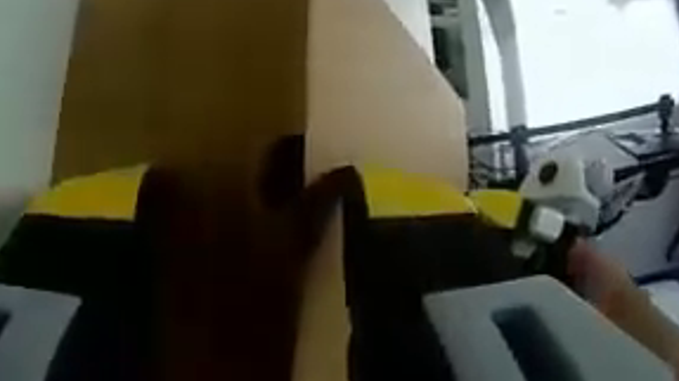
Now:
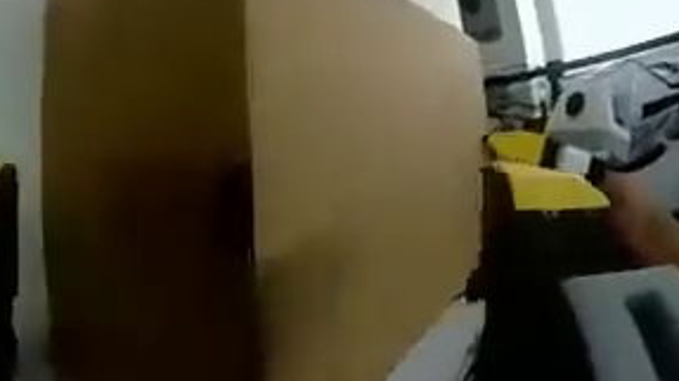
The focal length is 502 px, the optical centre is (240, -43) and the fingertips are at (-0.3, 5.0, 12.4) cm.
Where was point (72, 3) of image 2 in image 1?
out of view
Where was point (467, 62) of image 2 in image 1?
[454, 108]
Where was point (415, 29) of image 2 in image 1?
[417, 65]
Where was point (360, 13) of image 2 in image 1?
[381, 35]
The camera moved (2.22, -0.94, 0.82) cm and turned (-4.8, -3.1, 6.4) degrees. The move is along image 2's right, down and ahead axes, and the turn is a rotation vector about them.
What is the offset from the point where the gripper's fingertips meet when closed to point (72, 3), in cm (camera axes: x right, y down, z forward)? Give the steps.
In image 1: out of view, so can't triangulate
Depth ≈ 16.0 cm
Right of the camera ≈ -5.6 cm
Down from the camera ≈ 1.5 cm
From the fingertips = (right, down, depth) - fingertips = (-5.6, 1.5, 16.0) - (-0.3, 5.0, 12.4) = (-5.3, -3.5, 3.6) cm
Is that point where the fingertips would close? no
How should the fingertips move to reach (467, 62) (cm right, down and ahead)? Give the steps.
In image 1: (454, 108)
Lens distortion: too large to triangulate
Depth ≈ 30.2 cm
Right of the camera ≈ 14.9 cm
Down from the camera ≈ 6.9 cm
From the fingertips = (right, down, depth) - fingertips = (14.9, 6.9, 30.2) - (-0.3, 5.0, 12.4) = (15.2, 1.9, 17.8) cm
Is that point where the fingertips would close? no
